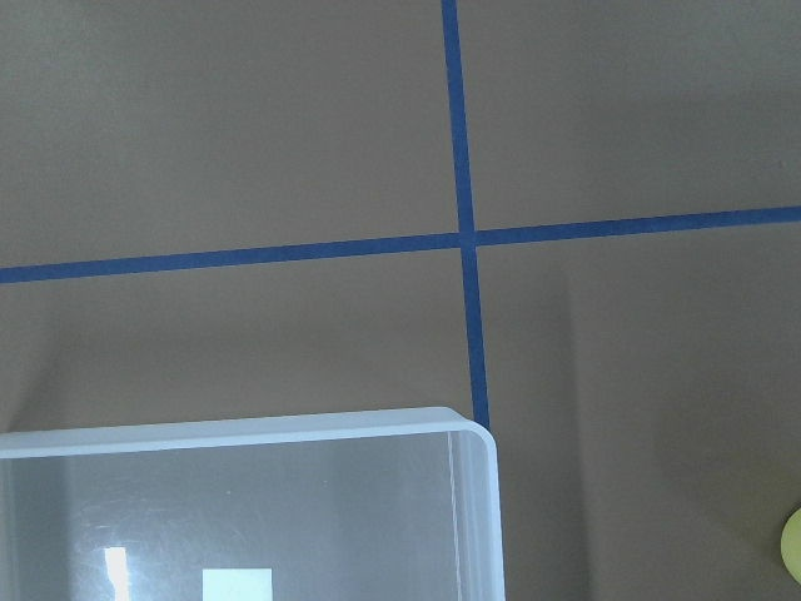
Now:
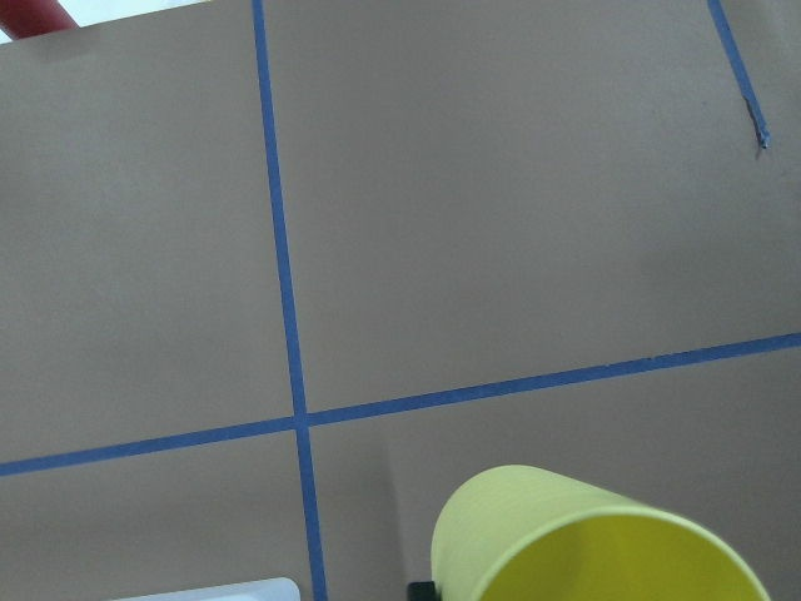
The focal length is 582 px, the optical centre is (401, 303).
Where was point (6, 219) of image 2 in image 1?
out of view
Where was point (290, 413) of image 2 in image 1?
[455, 229]
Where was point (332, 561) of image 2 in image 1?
[497, 394]
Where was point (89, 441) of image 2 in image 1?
[207, 239]
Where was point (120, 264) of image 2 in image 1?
[237, 19]
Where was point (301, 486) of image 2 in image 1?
[464, 311]
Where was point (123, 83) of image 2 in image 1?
out of view
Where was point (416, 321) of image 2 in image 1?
[615, 129]
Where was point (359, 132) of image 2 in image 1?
out of view
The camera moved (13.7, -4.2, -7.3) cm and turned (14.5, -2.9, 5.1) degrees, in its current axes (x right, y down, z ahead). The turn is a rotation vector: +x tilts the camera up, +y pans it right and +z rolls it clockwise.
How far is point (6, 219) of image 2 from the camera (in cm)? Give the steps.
In image 1: out of view, so can't triangulate
Depth ≈ 50.6 cm
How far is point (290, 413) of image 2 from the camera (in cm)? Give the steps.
In image 1: (455, 229)
Lens distortion: small
Without the rotation = (455, 229) rotated by (-14.5, 2.9, -5.1) degrees = (485, 371)
Shift in x = 485 - 290 = 195 px
Pixels from centre = 485 - 401 = 84 px
Depth = (focal length · move right - pixels from centre · move ahead) / shift = (582 · 13.7 - 84 · (-7.3)) / 195 = (7973.4 - (-613.2)) / 195 = 8586.6 / 195 = 44.0 cm
